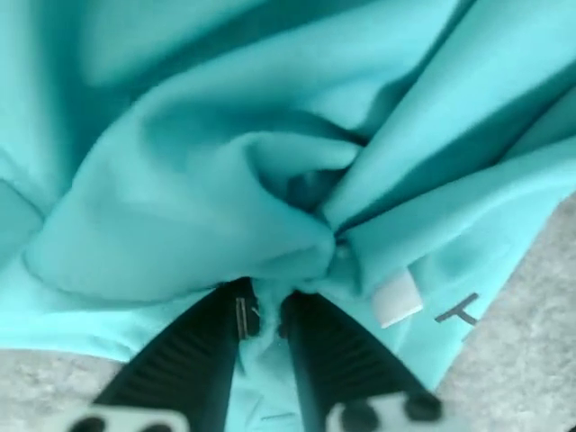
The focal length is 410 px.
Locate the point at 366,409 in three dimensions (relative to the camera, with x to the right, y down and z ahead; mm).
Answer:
(15, 35, 75)

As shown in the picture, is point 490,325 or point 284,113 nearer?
point 284,113

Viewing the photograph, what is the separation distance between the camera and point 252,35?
0.304 ft

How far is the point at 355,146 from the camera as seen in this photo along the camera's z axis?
106 millimetres

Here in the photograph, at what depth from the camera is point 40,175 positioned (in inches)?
4.06

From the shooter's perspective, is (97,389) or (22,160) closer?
(22,160)

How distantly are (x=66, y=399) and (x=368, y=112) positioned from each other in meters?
0.162

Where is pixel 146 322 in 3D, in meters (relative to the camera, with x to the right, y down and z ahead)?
(-0.046, 0.034, 0.133)

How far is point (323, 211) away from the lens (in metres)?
0.117

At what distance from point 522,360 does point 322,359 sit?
5.13 inches

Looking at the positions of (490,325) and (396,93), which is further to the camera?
(490,325)

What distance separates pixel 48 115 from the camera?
3.73 inches

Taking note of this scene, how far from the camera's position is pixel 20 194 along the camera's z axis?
4.29 inches

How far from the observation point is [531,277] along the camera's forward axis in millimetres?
151

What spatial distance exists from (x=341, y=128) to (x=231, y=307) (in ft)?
0.189

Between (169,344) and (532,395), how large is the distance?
0.184 m

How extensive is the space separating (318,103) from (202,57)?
0.096 feet

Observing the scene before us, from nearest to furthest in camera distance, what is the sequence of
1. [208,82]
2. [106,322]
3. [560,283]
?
[208,82]
[106,322]
[560,283]

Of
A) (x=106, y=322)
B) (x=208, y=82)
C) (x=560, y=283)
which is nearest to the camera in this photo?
(x=208, y=82)

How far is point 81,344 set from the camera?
0.459 feet

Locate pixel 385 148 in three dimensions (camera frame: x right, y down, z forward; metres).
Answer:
(0.026, -0.018, 0.105)

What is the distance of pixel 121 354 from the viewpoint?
14.3 cm

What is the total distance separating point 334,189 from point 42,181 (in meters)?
0.077
